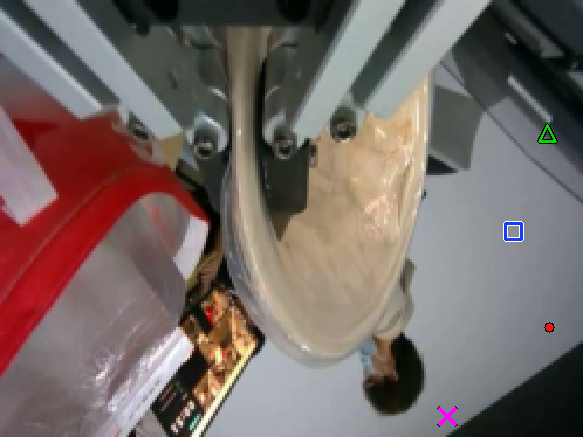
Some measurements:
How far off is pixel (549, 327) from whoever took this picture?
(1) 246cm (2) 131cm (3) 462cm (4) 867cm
1
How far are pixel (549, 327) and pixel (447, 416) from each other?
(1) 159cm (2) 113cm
2
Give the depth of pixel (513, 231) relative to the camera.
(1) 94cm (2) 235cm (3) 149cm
2
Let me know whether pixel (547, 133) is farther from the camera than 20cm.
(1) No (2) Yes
2
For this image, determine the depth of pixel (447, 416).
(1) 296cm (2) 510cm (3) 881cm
1
